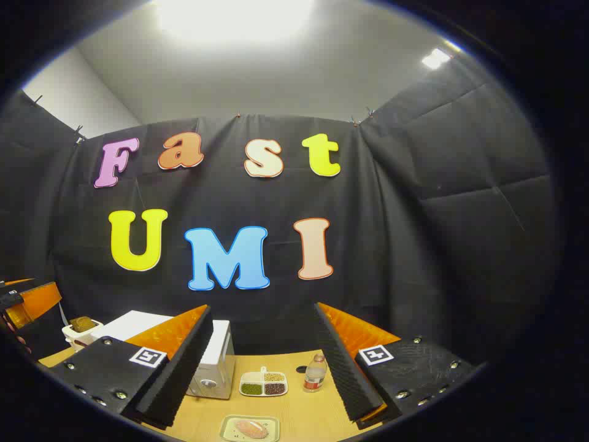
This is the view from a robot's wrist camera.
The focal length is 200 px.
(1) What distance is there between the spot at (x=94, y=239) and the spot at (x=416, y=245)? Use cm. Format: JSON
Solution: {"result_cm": 143.6}
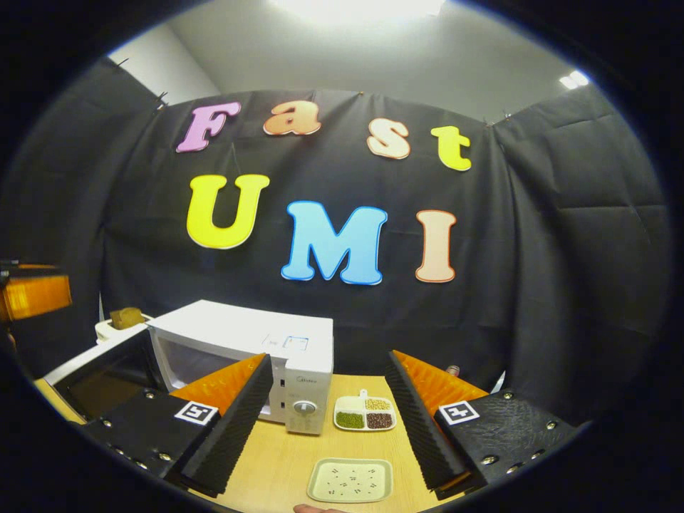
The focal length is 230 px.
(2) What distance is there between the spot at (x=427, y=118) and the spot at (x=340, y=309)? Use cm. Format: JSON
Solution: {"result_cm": 106.6}
